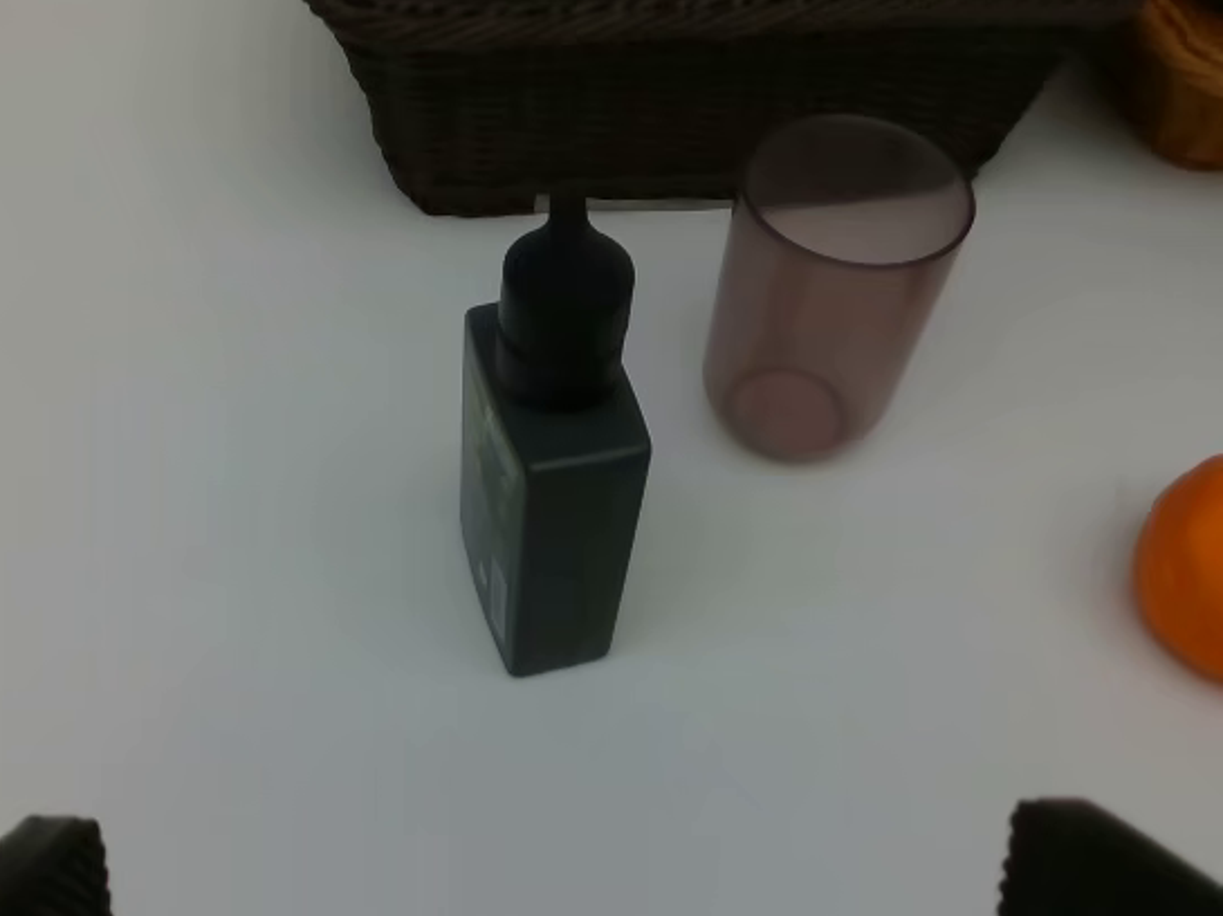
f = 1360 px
Would shoving the cup rightward bring it closer to the middle of the picture? no
If the cup and the pump bottle at pixel (555, 501) swapped places, which way would the pump bottle at pixel (555, 501) have to move across the image, right or left? right
